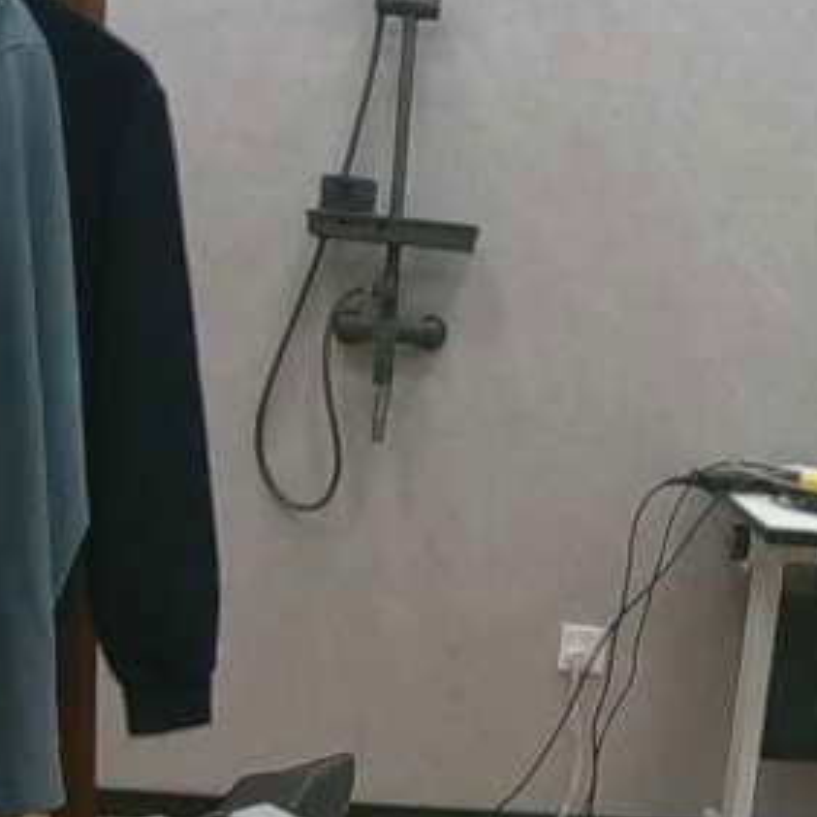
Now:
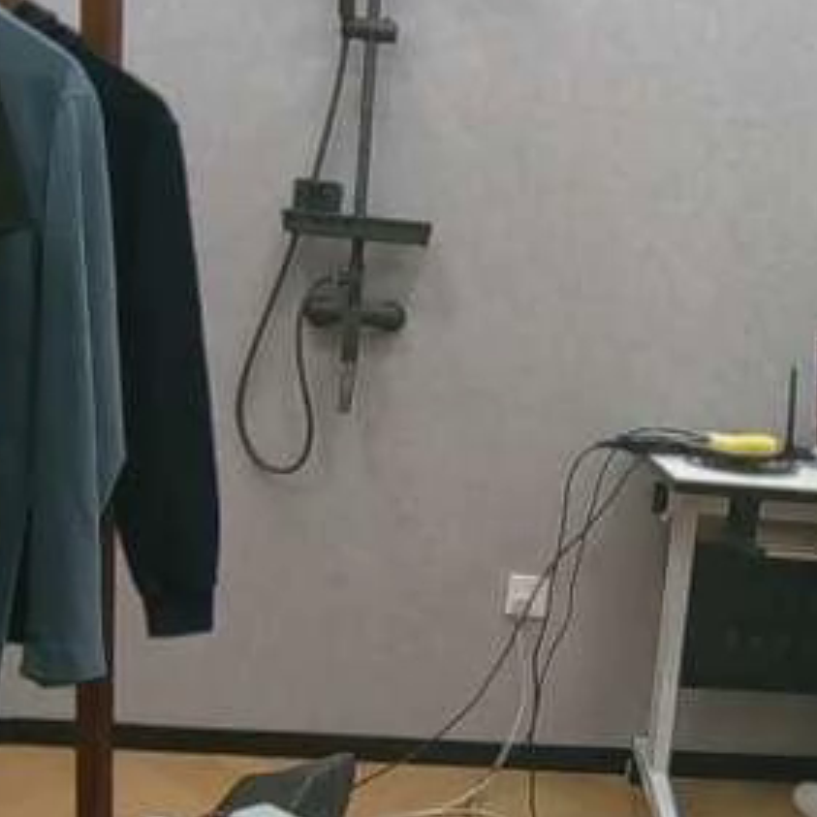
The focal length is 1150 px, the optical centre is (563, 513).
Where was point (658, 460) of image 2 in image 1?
[738, 500]
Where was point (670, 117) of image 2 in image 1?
[750, 105]
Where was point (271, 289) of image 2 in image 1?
[295, 301]
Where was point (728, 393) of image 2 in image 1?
[815, 421]
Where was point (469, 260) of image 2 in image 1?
[521, 268]
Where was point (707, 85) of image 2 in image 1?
[794, 69]
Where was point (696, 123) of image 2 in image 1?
[780, 112]
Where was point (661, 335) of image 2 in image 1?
[738, 354]
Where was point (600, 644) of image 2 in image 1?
[665, 704]
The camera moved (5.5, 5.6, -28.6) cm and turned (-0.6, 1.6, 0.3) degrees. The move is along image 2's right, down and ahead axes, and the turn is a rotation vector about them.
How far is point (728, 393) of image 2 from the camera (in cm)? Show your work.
In image 1: (815, 421)
Lens distortion: small
Without the rotation = (815, 421) rotated by (0.6, -1.6, -0.3) degrees = (781, 408)
Parallax in x = 781 - 728 = 53 px
Pixels from centre = 781 - 563 = 218 px
Depth = (focal length * move right - pixels from centre * move ahead) / parallax = (1150 * 5.5 - 218 * (-28.6)) / 53 = (6325 - (-6234.8)) / 53 = 12559.8 / 53 = 237.0 cm
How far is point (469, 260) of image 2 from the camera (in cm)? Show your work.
In image 1: (521, 268)
Lens distortion: small
Without the rotation = (521, 268) rotated by (0.6, -1.6, -0.3) degrees = (487, 255)
Parallax in x = 487 - 469 = 18 px
Pixels from centre = 487 - 563 = -76 px
Depth = (focal length * move right - pixels from centre * move ahead) / parallax = (1150 * 5.5 - (-76) * (-28.6)) / 18 = (6325 - 2173.6) / 18 = 4151.4 / 18 = 230.6 cm
